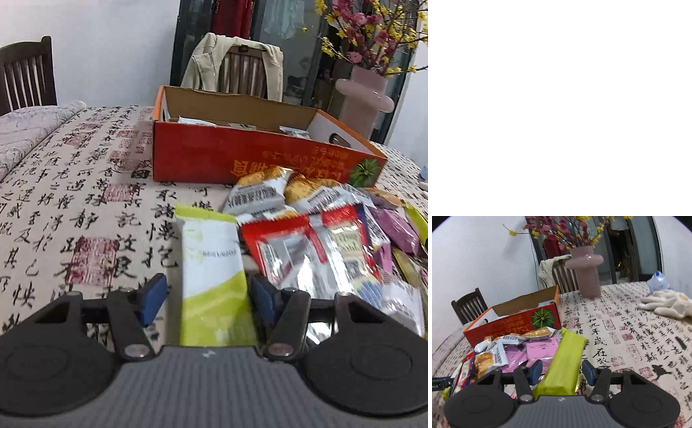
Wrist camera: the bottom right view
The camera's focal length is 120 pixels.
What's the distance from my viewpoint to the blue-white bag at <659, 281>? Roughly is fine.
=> 0.26 m
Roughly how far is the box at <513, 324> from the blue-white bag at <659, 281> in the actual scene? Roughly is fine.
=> 0.45 m
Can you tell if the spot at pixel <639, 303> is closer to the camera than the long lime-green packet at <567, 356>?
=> no
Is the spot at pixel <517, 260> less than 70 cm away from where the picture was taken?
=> no
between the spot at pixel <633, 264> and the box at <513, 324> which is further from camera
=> the spot at pixel <633, 264>
